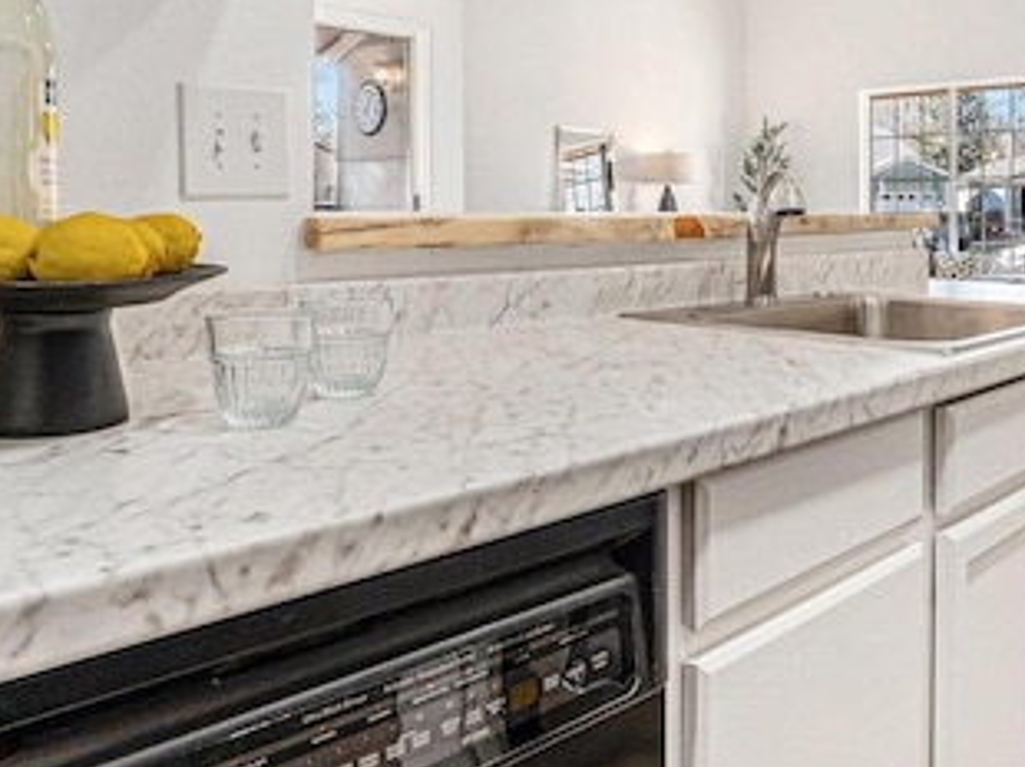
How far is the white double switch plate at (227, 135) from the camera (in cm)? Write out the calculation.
Endpoints: (234, 87), (234, 201)
Physical size ≈ 13.8 cm
Size in pixels = 201 - 87 = 114 px
Focal length ≈ 970 px
Depth = focal length × physical size / size in pixels = 970 × 13.8 / 114 = 117.4 cm
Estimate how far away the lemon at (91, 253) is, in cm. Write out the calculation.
Endpoints: (30, 253), (151, 248)
Physical size ≈ 8.8 cm
Size in pixels = √((151 - 30)² + (253 - 248)²) = 121 px
Depth = focal length × physical size / size in pixels = 970 × 8.8 / 121 = 70.5 cm
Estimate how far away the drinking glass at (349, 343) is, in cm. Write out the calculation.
Endpoints: (351, 300), (351, 399)
Physical size ≈ 9.0 cm
Size in pixels = 399 - 300 = 99 px
Depth = focal length × physical size / size in pixels = 970 × 9.0 / 99 = 88.2 cm
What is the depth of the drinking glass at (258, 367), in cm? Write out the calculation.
Endpoints: (258, 305), (258, 429)
Physical size ≈ 9.6 cm
Size in pixels = 429 - 305 = 124 px
Depth = focal length × physical size / size in pixels = 970 × 9.6 / 124 = 75.1 cm
